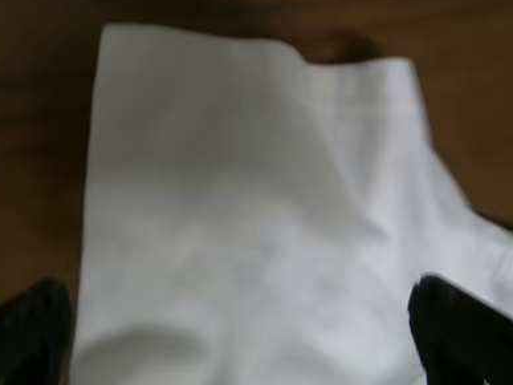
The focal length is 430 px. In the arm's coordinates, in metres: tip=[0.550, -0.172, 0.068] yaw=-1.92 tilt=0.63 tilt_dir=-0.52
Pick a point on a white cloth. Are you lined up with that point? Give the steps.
White cloth: pixel (279, 210)
Spot straight below the gripper: (215, 264)
Error right in the picture: about 0.025 m
Error up in the picture: about 0.021 m
Picture right, in the arm's axes = (cos(yaw), sin(yaw)) = (cos(-1.92), sin(-1.92)) = (-0.342, -0.940)
Picture up, in the arm's axes = (-sin(yaw), cos(yaw)) = (0.940, -0.342)
Move = error right * picture right + error up * picture up = 0.025 * (-0.342, -0.940) + 0.021 * (0.940, -0.342) = (0.011, -0.031) m
Target = tip + move = (0.550, -0.172) + (0.011, -0.031) = (0.561, -0.203) m
Length of the move = sqrt(0.011^2 + (-0.031)^2) = 0.033 m
Lined up (within 0.02 m)? 0.033 >= 0.02, so no
